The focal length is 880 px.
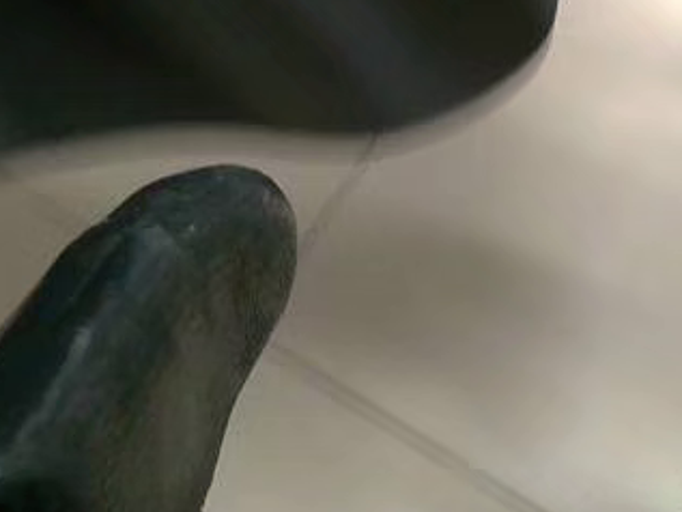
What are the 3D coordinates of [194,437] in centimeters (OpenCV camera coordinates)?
(-1.2, 1.5, 7.8)

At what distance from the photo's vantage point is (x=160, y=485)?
0.072m

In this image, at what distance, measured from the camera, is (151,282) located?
0.074 meters

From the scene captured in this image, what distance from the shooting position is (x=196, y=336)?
77 millimetres

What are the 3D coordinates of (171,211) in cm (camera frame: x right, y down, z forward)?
(-1.5, -0.4, 8.1)

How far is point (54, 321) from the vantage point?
0.067 m

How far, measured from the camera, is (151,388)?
0.232 ft

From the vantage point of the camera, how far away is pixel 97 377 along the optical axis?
0.219 feet

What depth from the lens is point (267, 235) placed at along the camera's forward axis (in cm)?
9.4

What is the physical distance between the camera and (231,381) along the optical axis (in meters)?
0.087

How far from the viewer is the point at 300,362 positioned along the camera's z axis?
74.9cm
